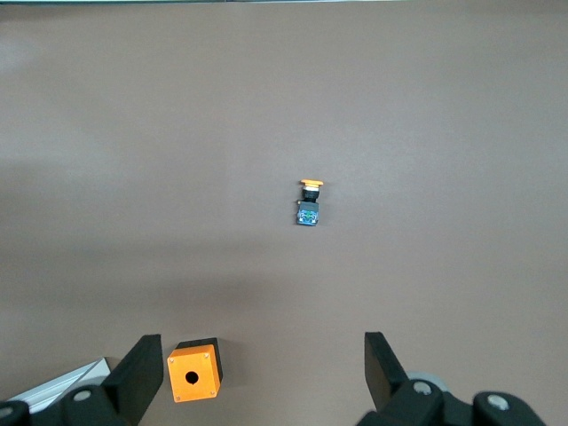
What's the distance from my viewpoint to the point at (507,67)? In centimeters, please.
60.1 cm, roughly.
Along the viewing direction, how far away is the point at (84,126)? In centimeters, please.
The camera is 61.3 cm from the point at (84,126).
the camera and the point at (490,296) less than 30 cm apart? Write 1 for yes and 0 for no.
0
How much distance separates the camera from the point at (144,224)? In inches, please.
24.4 in.
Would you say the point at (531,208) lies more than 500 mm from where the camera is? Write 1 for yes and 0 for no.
1
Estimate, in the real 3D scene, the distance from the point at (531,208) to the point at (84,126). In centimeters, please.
Somewhere around 81.8 cm.
